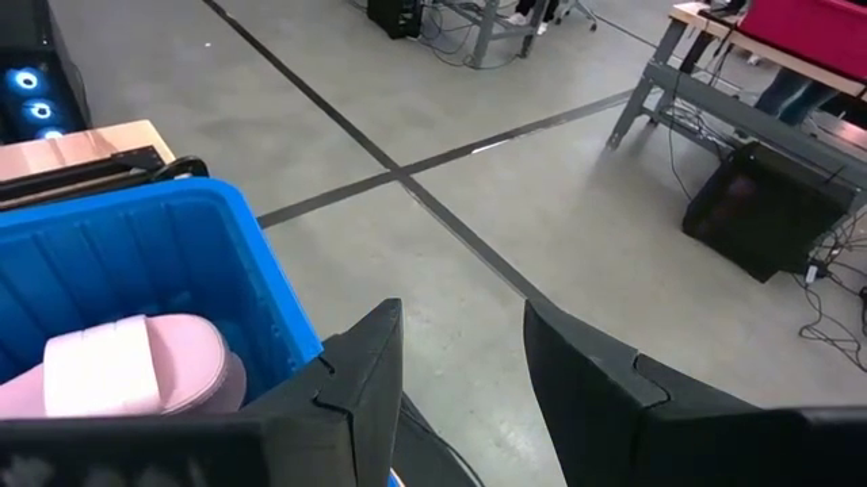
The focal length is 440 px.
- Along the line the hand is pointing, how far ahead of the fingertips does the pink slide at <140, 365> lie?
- 0.205 m.
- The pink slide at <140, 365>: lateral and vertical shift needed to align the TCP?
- 0.251 m left and 0.169 m down.
